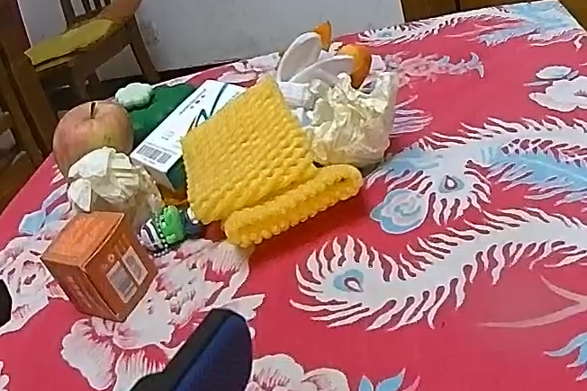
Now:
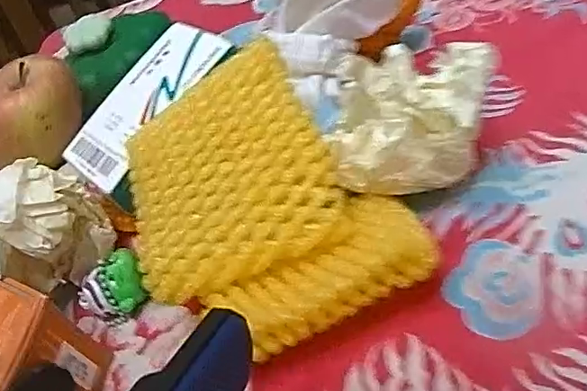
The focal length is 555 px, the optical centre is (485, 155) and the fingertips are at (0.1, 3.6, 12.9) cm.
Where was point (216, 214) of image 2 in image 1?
[238, 168]
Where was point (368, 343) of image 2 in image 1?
[323, 240]
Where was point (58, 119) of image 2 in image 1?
[119, 142]
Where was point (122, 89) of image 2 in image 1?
[172, 118]
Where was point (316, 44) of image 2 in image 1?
[300, 89]
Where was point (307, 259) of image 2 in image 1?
[290, 188]
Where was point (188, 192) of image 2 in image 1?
[221, 159]
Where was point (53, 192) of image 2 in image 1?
[130, 166]
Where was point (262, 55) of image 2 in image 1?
[269, 84]
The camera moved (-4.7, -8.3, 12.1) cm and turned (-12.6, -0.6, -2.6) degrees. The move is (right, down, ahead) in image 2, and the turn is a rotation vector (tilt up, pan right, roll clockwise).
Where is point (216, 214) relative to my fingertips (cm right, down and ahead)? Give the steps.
Match in image 1: (238, 168)
Lens distortion: noticeable, but triangulation still works here
Without the rotation = (238, 168) rotated by (12.6, 0.6, 2.6) degrees = (242, 33)
Shift in y = 33 − 214 = -181 px
Pixels from centre = 33 − 155 = -122 px
Depth = (focal length × move down − pixels from centre × move ahead) / shift = (555 × (-8.3) − (-122) × 12.1) / (-181) = (-4606.5 − (-1476.2)) / (-181) = -3130.3 / (-181) = 17.3 cm
Right of the camera ≈ -9.2 cm
Down from the camera ≈ 2.0 cm
From the fingertips = (right, down, depth) − fingertips = (-9.2, 2.0, 17.3) − (0.1, 3.6, 12.9) = (-9.3, -1.6, 4.4) cm
Would the fingertips close on that exact spot? no
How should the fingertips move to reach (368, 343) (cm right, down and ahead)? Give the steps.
Match in image 1: (323, 240)
Lens distortion: noticeable, but triangulation still works here
Without the rotation = (323, 240) rotated by (12.6, 0.6, 2.6) degrees = (330, 110)
Shift in y = 110 − 343 = -233 px
Pixels from centre = 110 − 155 = -45 px
Depth = (focal length × move down − pixels from centre × move ahead) / shift = (555 × (-8.3) − (-45) × 12.1) / (-233) = (-4606.5 − (-544.5)) / (-233) = -4062 / (-233) = 17.4 cm
Right of the camera ≈ -3.9 cm
Down from the camera ≈ 6.3 cm
From the fingertips = (right, down, depth) − fingertips = (-3.9, 6.3, 17.4) − (0.1, 3.6, 12.9) = (-4.0, 2.7, 4.5) cm
Would the fingertips close on that exact spot? no
